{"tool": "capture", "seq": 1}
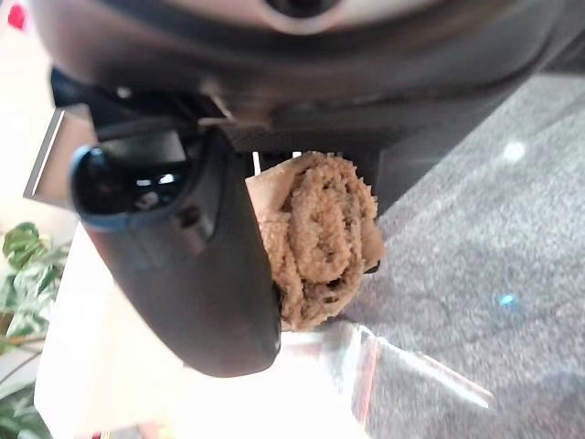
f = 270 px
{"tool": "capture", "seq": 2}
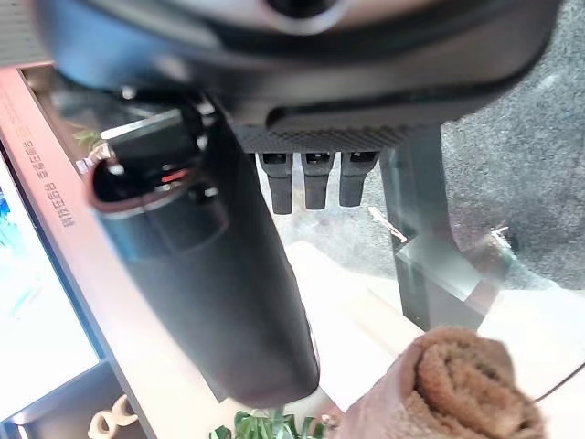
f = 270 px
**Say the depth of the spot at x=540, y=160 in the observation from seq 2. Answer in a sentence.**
It's 0.484 metres away.

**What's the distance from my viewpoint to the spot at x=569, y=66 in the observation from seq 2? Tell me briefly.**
Somewhere near 0.410 metres.

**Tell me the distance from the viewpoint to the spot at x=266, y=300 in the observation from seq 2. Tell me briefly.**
Somewhere near 0.073 metres.

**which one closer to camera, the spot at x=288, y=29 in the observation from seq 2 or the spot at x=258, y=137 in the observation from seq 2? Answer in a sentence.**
The spot at x=288, y=29 in the observation from seq 2 is in front.

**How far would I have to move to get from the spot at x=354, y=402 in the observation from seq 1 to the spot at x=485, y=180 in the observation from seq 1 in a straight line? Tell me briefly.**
Roughly 0.436 metres.

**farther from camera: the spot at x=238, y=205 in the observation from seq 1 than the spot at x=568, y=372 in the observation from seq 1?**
Nope.

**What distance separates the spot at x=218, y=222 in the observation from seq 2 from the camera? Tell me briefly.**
Maybe 0.060 metres.

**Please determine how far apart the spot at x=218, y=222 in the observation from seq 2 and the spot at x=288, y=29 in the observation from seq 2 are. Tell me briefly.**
Just about 0.037 metres.

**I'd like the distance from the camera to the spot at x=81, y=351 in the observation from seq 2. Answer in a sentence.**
I'd say 1.448 metres.

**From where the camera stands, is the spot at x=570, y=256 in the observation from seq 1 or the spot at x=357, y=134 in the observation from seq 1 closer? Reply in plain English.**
The spot at x=357, y=134 in the observation from seq 1, by the look of it.

